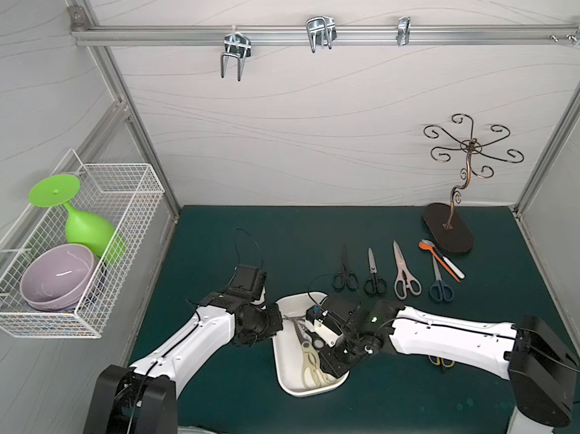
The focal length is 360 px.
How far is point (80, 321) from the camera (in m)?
0.56
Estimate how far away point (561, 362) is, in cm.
48.6
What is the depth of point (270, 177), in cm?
116.3
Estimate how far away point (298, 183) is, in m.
1.20
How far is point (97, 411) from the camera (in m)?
0.43
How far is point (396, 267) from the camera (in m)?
1.08
